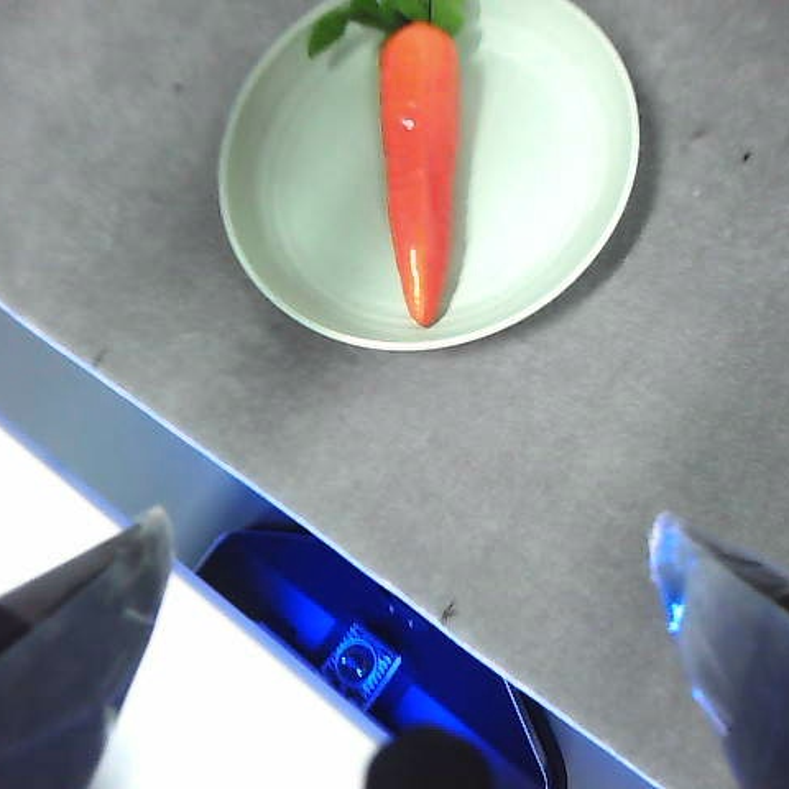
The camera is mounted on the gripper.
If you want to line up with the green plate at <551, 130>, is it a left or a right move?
right

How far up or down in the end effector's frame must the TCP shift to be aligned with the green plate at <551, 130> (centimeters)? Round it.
up 6 cm

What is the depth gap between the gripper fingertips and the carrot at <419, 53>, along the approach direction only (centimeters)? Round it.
26 cm

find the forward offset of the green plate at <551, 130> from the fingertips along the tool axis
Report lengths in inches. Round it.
11 in

